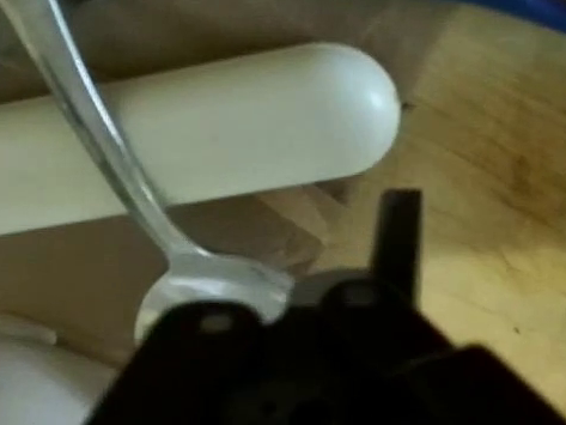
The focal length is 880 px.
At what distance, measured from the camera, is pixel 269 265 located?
0.21m

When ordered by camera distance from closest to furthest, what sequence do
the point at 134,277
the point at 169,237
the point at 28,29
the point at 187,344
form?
the point at 187,344 < the point at 28,29 < the point at 169,237 < the point at 134,277

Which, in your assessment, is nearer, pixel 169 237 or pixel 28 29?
pixel 28 29

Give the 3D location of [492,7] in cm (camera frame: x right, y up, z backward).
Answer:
(3.9, 3.8, -15.9)

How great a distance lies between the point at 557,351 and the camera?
22.6 centimetres

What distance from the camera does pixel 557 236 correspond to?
0.20 meters

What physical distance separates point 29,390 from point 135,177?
0.07 metres

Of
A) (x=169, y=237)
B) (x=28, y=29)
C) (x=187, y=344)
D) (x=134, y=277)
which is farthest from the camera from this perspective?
(x=134, y=277)

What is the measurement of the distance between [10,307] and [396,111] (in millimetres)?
128

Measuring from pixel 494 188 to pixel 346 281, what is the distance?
8.4 centimetres

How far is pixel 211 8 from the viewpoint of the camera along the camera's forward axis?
18.0cm

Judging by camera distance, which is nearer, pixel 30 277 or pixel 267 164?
pixel 267 164

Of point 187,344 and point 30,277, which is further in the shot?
point 30,277

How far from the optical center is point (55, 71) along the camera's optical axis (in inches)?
6.91

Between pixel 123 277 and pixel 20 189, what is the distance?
0.04 m

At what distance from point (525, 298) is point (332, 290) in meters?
0.11

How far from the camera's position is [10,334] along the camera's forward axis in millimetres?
250

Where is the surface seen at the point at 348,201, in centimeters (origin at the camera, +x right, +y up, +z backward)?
(1.6, 0.3, -20.6)

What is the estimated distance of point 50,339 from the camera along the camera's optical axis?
0.25 m

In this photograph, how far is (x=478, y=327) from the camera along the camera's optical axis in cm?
22.6

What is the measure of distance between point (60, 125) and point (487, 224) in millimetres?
96

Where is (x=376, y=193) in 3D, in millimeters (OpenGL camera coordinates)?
(22, 4, -204)

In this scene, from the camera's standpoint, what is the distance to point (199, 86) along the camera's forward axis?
0.583 feet
